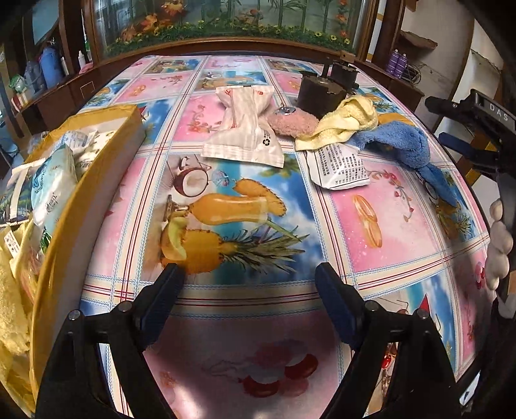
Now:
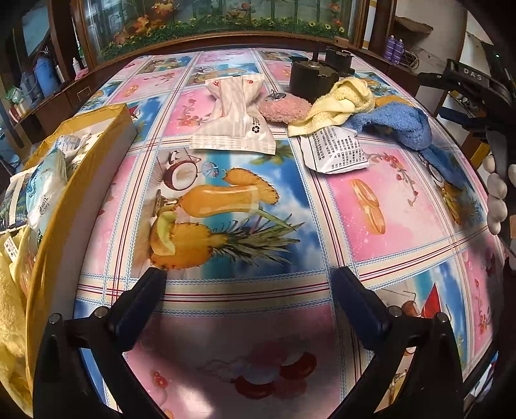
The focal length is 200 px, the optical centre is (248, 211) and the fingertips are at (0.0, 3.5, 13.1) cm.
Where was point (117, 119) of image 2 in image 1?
[129, 120]
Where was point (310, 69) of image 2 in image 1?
[319, 86]
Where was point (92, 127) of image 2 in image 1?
[100, 125]
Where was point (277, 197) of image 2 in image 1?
[284, 209]
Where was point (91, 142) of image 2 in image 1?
[101, 141]
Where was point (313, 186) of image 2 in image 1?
[318, 200]
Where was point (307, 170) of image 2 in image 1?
[312, 185]
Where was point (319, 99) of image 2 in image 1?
[326, 115]
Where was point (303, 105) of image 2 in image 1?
[311, 121]
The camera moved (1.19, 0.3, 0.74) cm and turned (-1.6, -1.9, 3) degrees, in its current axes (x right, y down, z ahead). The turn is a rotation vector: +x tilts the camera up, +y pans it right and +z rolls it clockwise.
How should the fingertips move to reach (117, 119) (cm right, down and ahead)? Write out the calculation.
In image 1: (129, 120)
Lens distortion: too large to triangulate
Depth ≈ 14.8 cm
Right of the camera ≈ -12.7 cm
Down from the camera ≈ -9.0 cm
Offset = (right, down, depth) − fingertips = (-12.7, -9.0, 14.8) − (0.0, 3.5, 13.1) = (-12.7, -12.5, 1.7) cm
Would the fingertips close on that exact spot? no
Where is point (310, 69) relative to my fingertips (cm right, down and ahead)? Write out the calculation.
In image 1: (319, 86)
Lens distortion: large, but it mostly cancels out here
Without the rotation = (319, 86) rotated by (1.6, 1.9, -3) degrees = (321, 73)
Disparity in x = 321 − 310 = 11 px
Pixels from centre = 321 − 248 = 73 px
Depth = (focal length × move right − pixels from centre × move ahead) / disparity = (200 × 1.19 − 73 × 0.74) / 11 = (238 − 54.02) / 11 = 183.98 / 11 = 16.7 cm
Right of the camera ≈ 6.7 cm
Down from the camera ≈ -15.3 cm
Offset = (right, down, depth) − fingertips = (6.7, -15.3, 16.7) − (0.0, 3.5, 13.1) = (6.7, -18.8, 3.6) cm
Would the fingertips close on that exact spot? no
